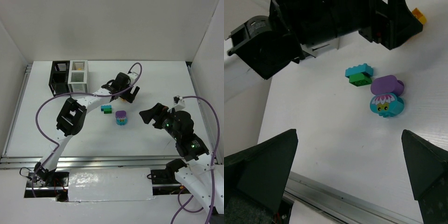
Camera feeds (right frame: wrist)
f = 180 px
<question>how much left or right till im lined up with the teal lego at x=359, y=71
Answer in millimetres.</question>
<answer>right: 11</answer>
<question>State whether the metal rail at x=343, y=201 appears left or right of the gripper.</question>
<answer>left</answer>
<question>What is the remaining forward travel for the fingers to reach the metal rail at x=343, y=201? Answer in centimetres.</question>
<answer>3.0</answer>
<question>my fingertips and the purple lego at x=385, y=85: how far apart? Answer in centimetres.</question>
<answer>24.1</answer>
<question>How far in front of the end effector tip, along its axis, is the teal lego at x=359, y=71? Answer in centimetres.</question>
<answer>26.5</answer>
